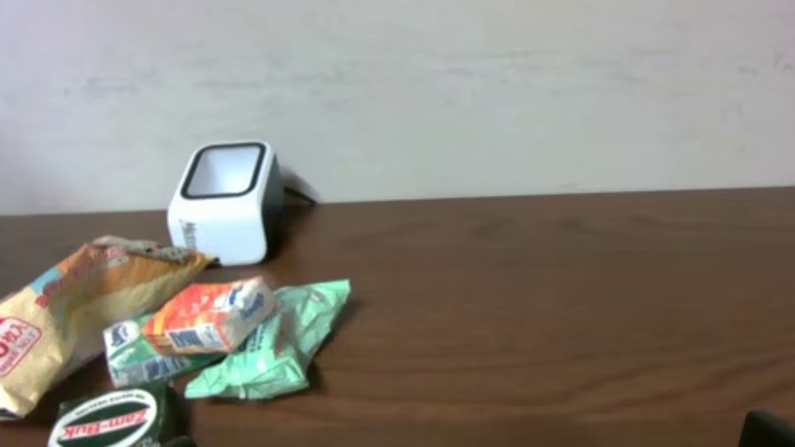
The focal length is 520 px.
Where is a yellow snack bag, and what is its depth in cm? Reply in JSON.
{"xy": [32, 340], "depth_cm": 32.4}
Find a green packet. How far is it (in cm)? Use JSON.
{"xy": [260, 373], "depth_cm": 32.5}
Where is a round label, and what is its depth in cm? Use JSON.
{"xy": [103, 426], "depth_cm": 30.0}
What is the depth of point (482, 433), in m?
0.31
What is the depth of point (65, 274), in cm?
35.4
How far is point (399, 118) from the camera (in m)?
0.57
